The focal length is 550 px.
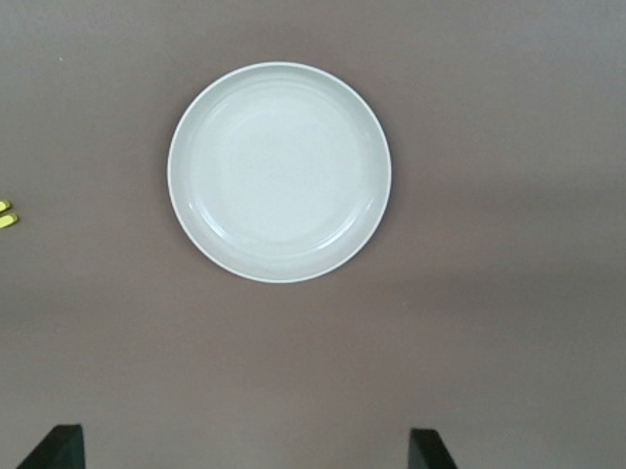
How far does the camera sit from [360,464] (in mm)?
612

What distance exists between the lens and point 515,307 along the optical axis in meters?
0.561

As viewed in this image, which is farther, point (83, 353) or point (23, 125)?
point (83, 353)

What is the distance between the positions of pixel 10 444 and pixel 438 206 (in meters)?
0.528

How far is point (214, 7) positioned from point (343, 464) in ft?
1.600

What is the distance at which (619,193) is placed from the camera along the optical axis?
1.741 ft

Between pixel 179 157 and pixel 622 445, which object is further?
pixel 622 445

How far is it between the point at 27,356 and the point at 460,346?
1.476ft

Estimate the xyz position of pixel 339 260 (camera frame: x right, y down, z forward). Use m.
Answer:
(0.024, 0.025, 0.518)

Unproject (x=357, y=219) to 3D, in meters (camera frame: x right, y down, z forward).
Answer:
(0.041, -0.014, 0.514)

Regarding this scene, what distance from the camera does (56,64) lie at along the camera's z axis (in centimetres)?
47.5

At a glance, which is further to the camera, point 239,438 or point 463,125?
point 239,438

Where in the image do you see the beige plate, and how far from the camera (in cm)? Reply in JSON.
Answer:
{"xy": [279, 172], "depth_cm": 50.8}

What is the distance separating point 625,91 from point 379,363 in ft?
1.127

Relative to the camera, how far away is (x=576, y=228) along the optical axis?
0.539m

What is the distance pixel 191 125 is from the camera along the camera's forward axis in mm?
479

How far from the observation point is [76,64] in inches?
18.75

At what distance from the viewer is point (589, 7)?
1.580ft
